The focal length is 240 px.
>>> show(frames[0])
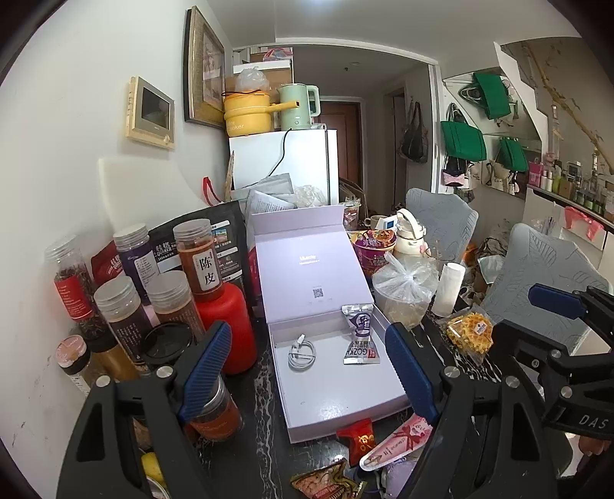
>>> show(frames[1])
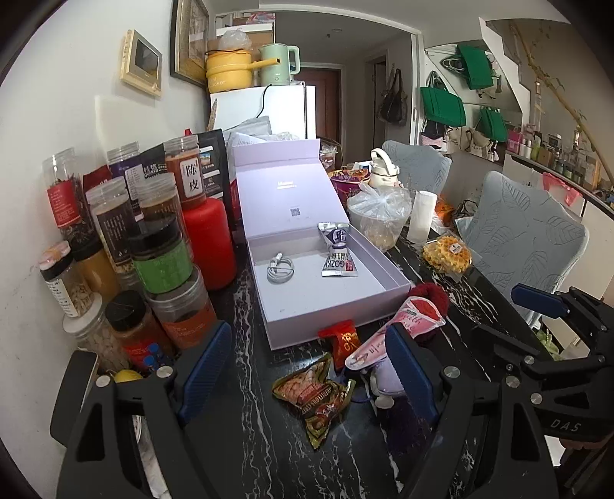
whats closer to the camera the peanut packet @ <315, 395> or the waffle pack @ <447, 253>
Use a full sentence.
Between the peanut packet @ <315, 395> and the waffle pack @ <447, 253>, the lens is nearest to the peanut packet.
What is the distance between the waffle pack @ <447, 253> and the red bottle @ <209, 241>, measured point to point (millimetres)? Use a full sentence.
The real-world distance between the waffle pack @ <447, 253> and the red bottle @ <209, 241> is approximately 446 millimetres.
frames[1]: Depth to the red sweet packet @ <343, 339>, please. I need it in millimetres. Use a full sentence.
The depth of the red sweet packet @ <343, 339> is 283 millimetres.
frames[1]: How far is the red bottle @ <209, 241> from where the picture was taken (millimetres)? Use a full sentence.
The camera is separated from the red bottle @ <209, 241> by 361 millimetres.
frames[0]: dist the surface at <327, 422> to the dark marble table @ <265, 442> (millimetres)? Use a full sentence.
Measured point to point, the surface at <327, 422> and the dark marble table @ <265, 442> are 105 millimetres apart.
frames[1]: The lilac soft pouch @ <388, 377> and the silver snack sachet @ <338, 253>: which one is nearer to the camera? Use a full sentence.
Of the lilac soft pouch @ <388, 377> and the silver snack sachet @ <338, 253>, the lower depth value goes to the lilac soft pouch.
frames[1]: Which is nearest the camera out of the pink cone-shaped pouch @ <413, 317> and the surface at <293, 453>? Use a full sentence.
Comparing the pink cone-shaped pouch @ <413, 317> with the surface at <293, 453>, the nearer to the camera is the surface at <293, 453>.
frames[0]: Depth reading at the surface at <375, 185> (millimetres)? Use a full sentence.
The distance from the camera to the surface at <375, 185> is 3531 millimetres.
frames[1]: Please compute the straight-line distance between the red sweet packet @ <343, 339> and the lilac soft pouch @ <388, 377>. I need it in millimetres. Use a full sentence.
The direct distance between the red sweet packet @ <343, 339> and the lilac soft pouch @ <388, 377> works out to 87 millimetres.
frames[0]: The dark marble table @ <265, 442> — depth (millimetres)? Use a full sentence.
The estimated depth of the dark marble table @ <265, 442> from the camera is 268 millimetres.
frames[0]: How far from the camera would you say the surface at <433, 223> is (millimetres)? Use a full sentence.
The picture puts the surface at <433, 223> at a depth of 839 millimetres.
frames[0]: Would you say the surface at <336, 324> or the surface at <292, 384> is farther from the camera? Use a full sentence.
When the surface at <336, 324> and the surface at <292, 384> are compared by camera distance, the farther is the surface at <336, 324>.
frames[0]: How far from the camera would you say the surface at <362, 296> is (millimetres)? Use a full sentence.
Seen from the camera, the surface at <362, 296> lies at a depth of 478 millimetres.
